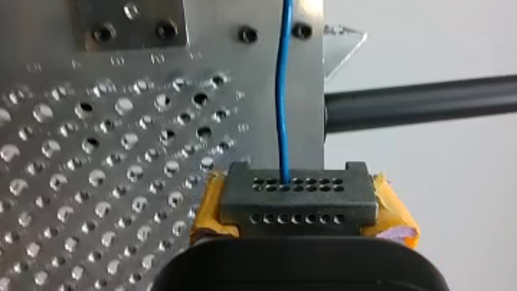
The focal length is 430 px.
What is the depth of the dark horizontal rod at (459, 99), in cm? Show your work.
Physical size ≈ 2.8 cm
Edge pixels: (457, 80), (462, 117)
Size in pixels = sqrt((462 - 457)^2 + (117 - 80)^2) = 37 px
Distance from the camera = focal length * physical size / size in pixels = 430 * 2.8 / 37 = 32.5 cm
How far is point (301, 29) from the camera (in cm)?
24.1
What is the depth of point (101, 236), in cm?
25.4
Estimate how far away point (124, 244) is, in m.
0.258
